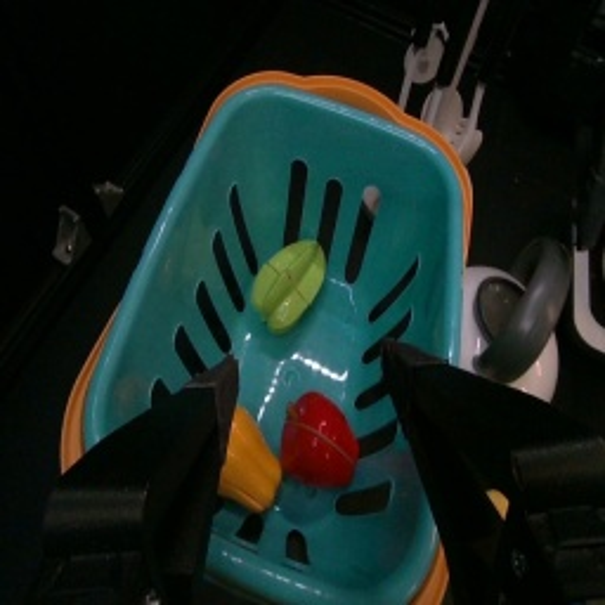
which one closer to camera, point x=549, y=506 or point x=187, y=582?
point x=549, y=506

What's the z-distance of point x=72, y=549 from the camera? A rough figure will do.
~3 in

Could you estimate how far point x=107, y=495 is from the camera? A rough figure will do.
~3 in

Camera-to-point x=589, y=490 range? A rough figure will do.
~3 in

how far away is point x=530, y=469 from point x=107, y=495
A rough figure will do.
~3 in

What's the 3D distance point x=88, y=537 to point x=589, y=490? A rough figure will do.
~4 in

